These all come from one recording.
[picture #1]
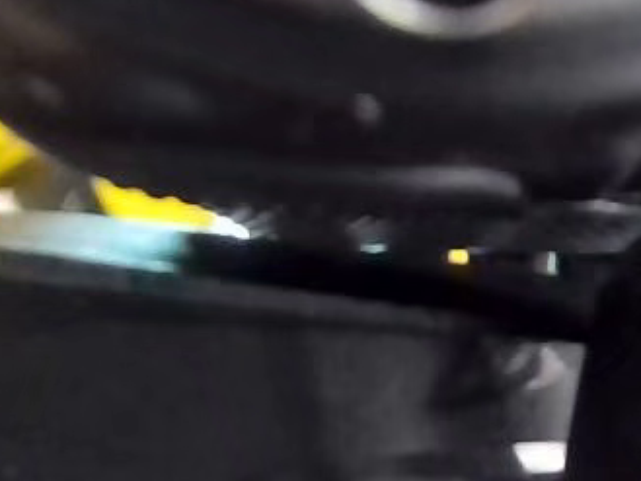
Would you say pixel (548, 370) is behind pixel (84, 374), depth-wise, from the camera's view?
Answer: no
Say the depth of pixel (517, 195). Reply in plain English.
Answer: I'd estimate 5.8 centimetres.
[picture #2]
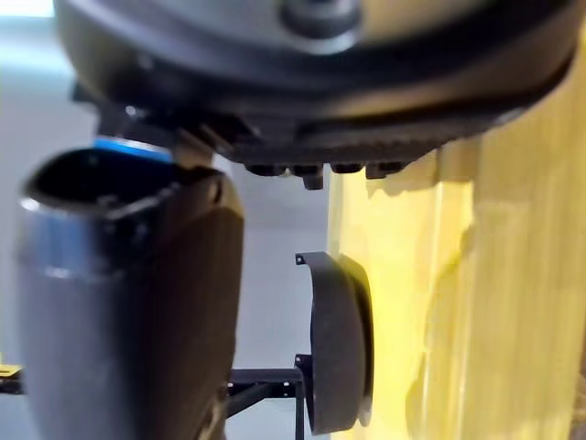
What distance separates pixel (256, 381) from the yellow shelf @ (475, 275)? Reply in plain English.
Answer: Around 59.1 centimetres, point to point.
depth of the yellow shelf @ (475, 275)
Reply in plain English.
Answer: The yellow shelf @ (475, 275) sits about 8.6 centimetres away.
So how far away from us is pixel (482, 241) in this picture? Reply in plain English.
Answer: Around 8.4 centimetres.
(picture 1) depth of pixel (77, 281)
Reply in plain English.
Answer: 9.2 centimetres or so.
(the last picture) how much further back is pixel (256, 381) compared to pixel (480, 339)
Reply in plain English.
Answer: Just about 48.4 centimetres.
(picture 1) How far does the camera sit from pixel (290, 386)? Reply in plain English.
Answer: The depth is 9.9 centimetres.
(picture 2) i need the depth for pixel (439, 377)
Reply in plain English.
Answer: It's about 9.0 centimetres away.
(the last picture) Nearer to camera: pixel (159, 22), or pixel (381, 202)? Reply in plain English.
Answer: It's pixel (159, 22).
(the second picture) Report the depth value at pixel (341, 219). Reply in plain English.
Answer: The camera is 22.0 centimetres from pixel (341, 219).
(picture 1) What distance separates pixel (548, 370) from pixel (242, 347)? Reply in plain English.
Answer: 5.0 centimetres
